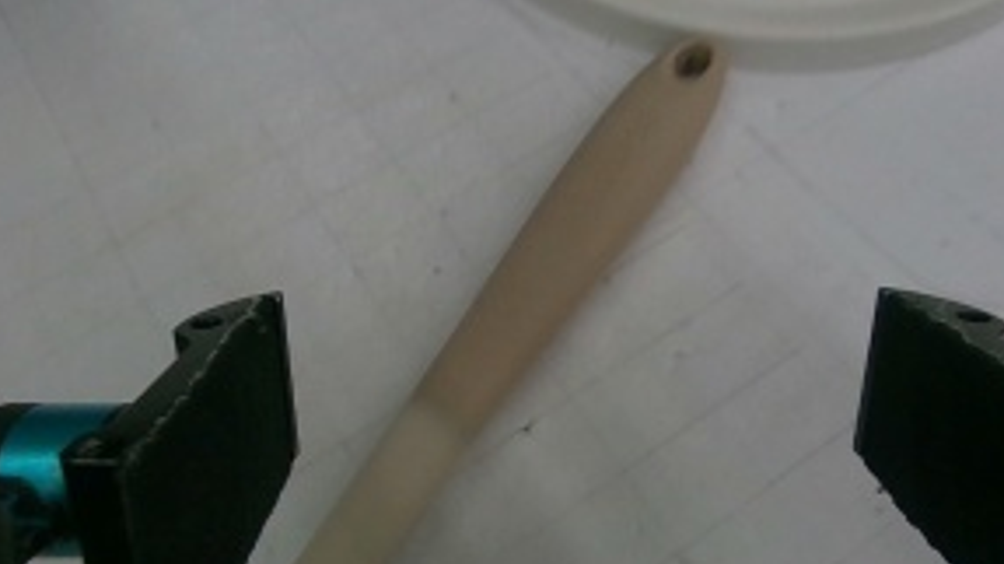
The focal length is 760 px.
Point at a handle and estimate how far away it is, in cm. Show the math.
Position in the image: (526, 306)
Edges: (430, 365), (496, 412)
Span in pixels = √((496 − 430)² + (412 − 365)²) = 81 px
Real span ≈ 1.8 cm
Depth = focal length × real span / span in pixels = 760 × 1.8 / 81 = 16.9 cm
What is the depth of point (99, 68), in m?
0.218
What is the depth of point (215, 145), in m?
0.203
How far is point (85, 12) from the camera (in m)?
0.228
